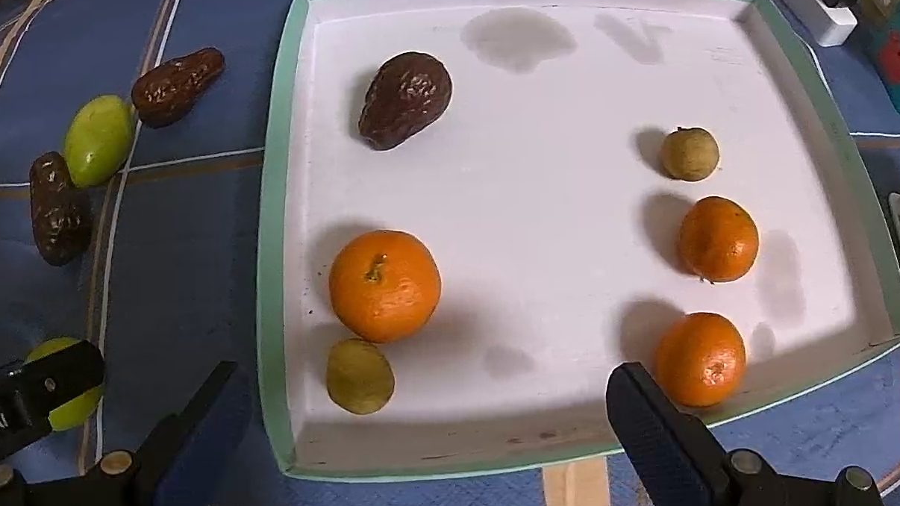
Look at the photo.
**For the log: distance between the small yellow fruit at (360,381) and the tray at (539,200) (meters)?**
About 0.103 meters.

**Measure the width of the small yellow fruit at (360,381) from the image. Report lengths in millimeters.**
The small yellow fruit at (360,381): about 23 millimeters.

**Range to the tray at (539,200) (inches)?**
7.4 inches, roughly.

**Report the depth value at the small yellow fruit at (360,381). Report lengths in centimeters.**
Looks like 14.5 centimeters.

